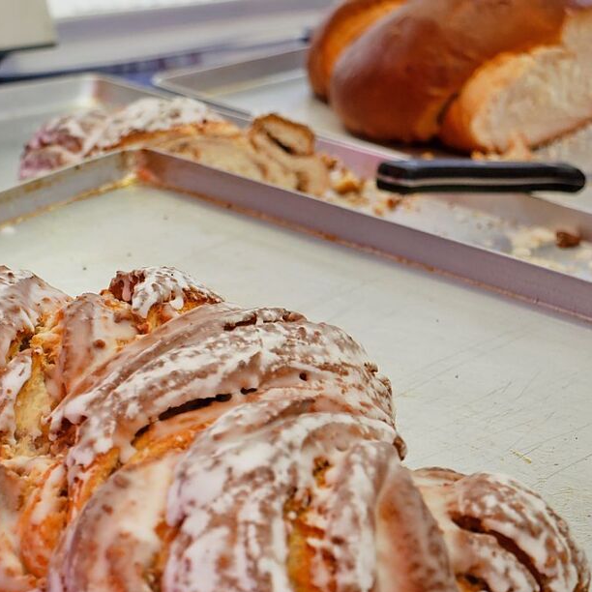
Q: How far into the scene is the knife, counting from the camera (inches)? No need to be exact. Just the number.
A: 42
